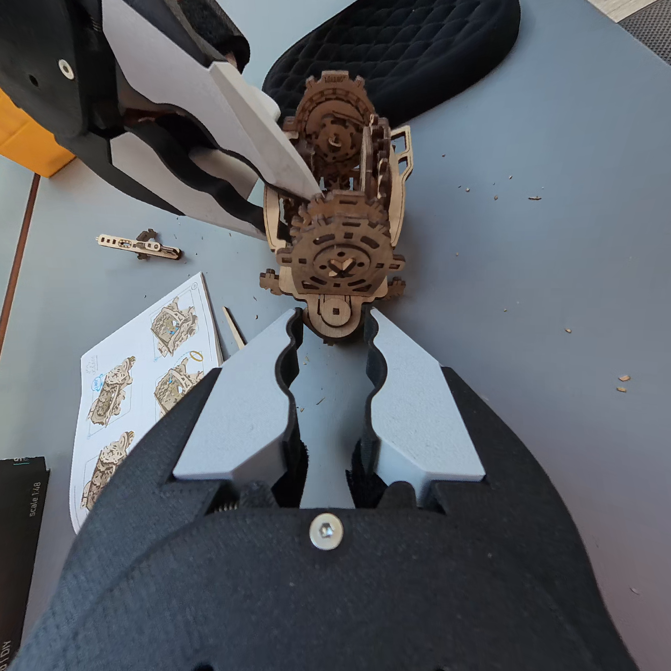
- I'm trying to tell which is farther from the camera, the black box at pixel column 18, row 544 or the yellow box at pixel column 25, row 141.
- the yellow box
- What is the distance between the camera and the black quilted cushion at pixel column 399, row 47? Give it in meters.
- approximately 0.188m
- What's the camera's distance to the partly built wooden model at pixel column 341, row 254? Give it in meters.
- approximately 0.113m
